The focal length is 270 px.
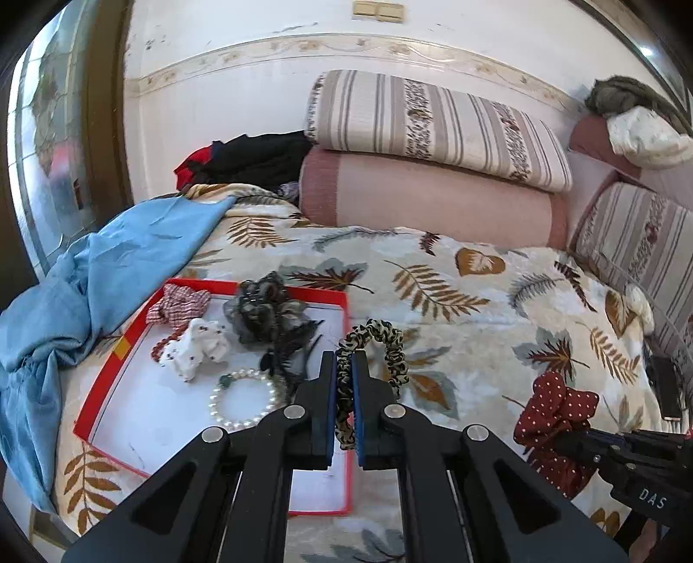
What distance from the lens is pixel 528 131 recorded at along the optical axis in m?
0.533

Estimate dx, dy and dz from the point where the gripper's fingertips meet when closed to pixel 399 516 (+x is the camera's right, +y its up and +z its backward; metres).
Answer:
(0.043, -0.143, -0.019)

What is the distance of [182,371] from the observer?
0.206m

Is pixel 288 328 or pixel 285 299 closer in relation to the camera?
pixel 288 328

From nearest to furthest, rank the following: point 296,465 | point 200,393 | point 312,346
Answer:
point 296,465
point 200,393
point 312,346

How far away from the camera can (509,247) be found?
637 mm

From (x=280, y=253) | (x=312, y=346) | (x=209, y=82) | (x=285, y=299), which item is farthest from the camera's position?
(x=209, y=82)

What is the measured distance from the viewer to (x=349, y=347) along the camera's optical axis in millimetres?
125

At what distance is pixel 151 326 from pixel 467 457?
14.19 inches

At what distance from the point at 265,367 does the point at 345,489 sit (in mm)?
128

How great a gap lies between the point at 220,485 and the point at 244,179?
0.752 metres

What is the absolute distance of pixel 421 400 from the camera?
253mm

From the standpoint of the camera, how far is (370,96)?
538mm

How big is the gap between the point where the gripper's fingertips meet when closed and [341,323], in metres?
0.200

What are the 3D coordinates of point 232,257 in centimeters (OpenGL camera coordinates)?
(-20.5, 5.9, -45.4)

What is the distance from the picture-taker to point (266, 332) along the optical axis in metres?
0.265

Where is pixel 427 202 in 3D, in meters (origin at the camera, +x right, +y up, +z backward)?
(0.205, 0.216, -0.616)

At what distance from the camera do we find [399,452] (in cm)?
6.6

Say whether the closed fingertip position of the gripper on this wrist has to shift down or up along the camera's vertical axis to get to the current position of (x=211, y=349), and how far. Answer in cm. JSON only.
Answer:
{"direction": "down", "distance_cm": 2.2}

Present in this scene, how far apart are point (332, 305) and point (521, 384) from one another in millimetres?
271

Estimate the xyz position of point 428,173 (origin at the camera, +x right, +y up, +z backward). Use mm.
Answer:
(207, 289, -591)

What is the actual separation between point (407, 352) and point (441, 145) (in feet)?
1.576

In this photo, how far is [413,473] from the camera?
5.4cm

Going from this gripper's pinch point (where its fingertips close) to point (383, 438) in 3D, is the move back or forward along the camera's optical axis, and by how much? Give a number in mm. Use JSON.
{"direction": "back", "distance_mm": 60}

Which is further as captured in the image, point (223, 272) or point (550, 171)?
point (550, 171)

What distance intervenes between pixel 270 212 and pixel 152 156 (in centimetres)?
83.8

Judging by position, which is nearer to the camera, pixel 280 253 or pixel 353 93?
pixel 280 253
